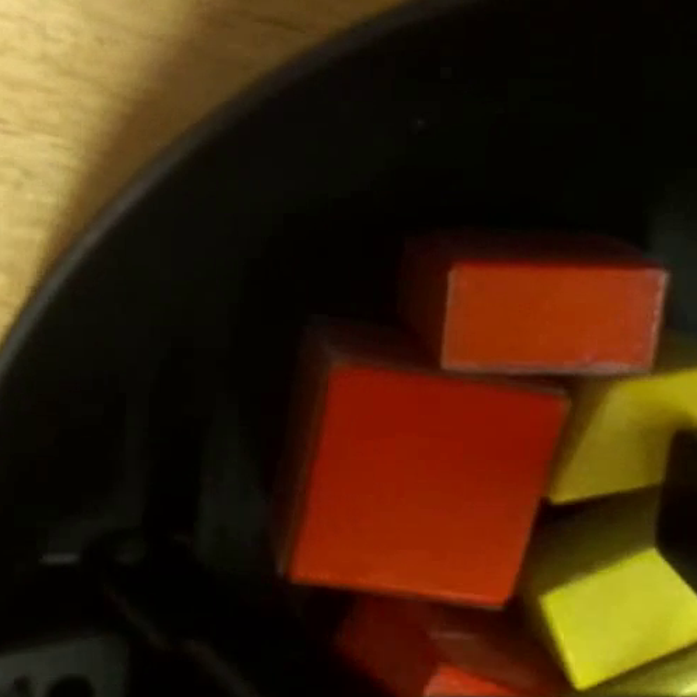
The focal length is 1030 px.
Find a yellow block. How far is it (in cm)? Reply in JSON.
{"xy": [631, 407], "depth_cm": 15.2}
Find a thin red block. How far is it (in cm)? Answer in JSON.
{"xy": [445, 652], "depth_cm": 15.7}
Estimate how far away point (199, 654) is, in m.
0.09
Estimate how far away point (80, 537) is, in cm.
15.1
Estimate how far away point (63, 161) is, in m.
0.17
